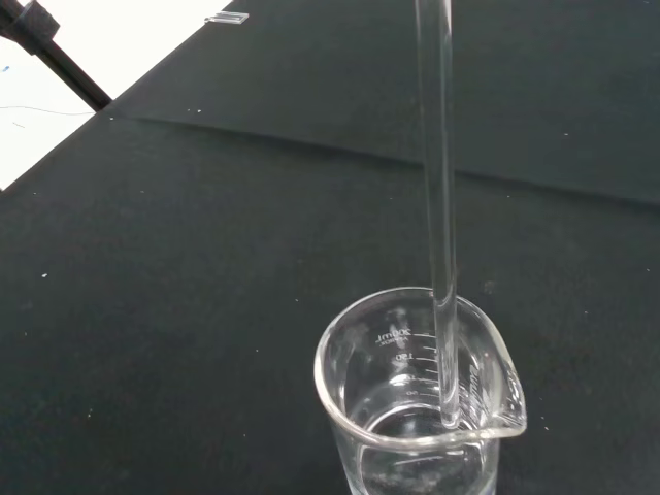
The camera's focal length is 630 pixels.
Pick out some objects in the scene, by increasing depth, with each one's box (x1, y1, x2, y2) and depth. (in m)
- clear glass beaker: [315, 288, 527, 495], 0.267 m
- black metal pole: [0, 0, 112, 111], 0.538 m
- clear plastic piece: [204, 11, 250, 25], 0.666 m

